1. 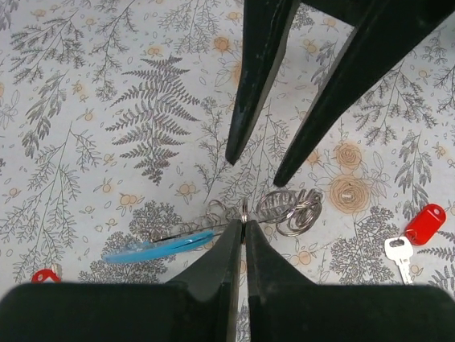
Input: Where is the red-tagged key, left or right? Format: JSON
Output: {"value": "right"}
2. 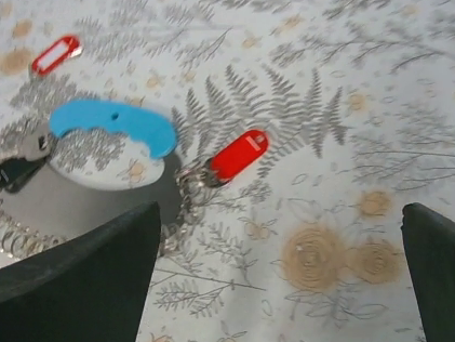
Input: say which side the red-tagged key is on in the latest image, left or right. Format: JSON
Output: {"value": "left"}
